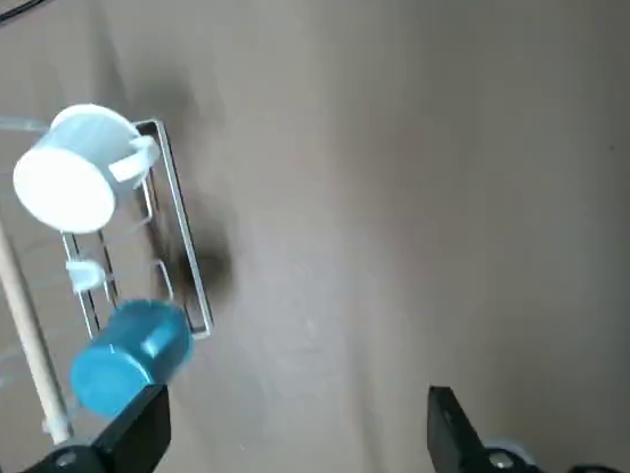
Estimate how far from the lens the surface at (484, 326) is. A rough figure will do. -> The camera is 46 cm from the surface at (484, 326).
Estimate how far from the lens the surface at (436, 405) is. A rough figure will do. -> The camera is 12 cm from the surface at (436, 405).
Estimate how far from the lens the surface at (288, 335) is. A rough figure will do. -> The camera is 48 cm from the surface at (288, 335).
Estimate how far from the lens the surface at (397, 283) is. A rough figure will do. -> The camera is 46 cm from the surface at (397, 283).
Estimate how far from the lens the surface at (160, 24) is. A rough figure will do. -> The camera is 44 cm from the surface at (160, 24).
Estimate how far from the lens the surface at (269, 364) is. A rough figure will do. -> The camera is 49 cm from the surface at (269, 364).
